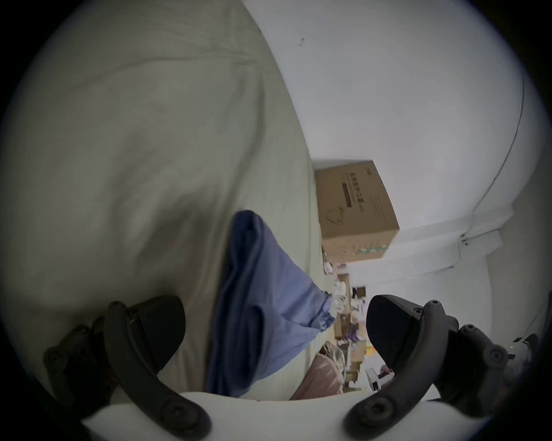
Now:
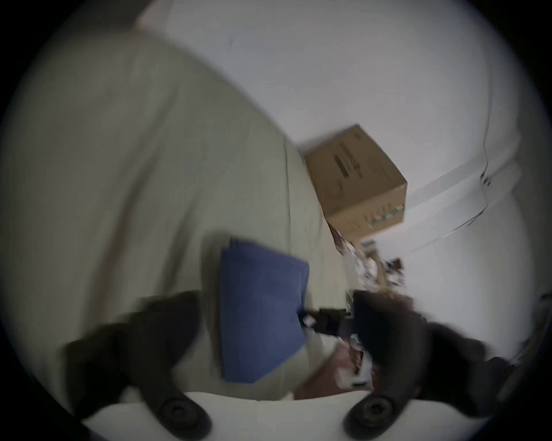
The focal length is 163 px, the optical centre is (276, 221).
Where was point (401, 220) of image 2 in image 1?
[380, 256]
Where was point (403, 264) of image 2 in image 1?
[366, 293]
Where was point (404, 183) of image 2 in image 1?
[396, 228]
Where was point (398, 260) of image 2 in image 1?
[363, 288]
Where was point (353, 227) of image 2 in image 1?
[340, 252]
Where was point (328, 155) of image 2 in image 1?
[337, 180]
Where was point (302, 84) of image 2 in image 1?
[340, 109]
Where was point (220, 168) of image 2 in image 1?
[280, 181]
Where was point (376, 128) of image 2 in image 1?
[386, 169]
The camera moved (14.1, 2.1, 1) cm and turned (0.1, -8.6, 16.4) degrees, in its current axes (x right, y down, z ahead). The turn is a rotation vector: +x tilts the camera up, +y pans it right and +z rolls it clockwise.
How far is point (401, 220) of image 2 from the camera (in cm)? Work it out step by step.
Match in image 1: (380, 256)
Lens distortion: too large to triangulate
Depth ≈ 98.4 cm
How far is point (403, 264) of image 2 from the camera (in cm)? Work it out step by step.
Match in image 1: (366, 293)
Lens distortion: too large to triangulate
Depth ≈ 232.4 cm
